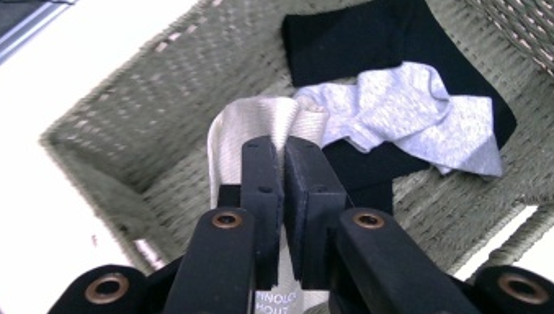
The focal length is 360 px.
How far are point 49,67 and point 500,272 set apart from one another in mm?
429

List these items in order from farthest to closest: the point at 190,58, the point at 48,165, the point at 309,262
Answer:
the point at 48,165 > the point at 190,58 > the point at 309,262

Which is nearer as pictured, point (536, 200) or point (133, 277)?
point (133, 277)

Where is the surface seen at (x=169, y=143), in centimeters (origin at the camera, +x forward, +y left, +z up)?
(34.3, 10.6, 1.3)

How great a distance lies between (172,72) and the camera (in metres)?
0.286

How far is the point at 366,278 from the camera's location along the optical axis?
64mm

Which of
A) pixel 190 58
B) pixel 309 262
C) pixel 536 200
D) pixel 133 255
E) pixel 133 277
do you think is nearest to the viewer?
pixel 133 277

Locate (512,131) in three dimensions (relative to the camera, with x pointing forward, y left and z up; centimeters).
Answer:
(34.2, -21.7, 2.3)

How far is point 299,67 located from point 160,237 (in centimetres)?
20.3

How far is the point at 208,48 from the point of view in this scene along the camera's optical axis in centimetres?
29.7

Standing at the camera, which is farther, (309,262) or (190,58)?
(190,58)

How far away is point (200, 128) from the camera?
0.346m

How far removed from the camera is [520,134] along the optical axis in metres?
0.345

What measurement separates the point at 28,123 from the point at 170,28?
0.717ft

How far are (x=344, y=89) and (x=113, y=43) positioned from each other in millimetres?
246

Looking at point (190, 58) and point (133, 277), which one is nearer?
point (133, 277)

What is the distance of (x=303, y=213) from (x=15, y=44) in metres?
1.339

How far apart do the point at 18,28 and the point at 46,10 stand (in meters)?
0.105

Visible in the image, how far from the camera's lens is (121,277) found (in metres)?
0.061

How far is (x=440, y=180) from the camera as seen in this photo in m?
0.338

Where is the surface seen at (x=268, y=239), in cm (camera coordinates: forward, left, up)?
(8.7, 0.2, -2.0)

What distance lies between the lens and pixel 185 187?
0.335 meters

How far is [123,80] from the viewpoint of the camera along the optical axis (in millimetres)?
250
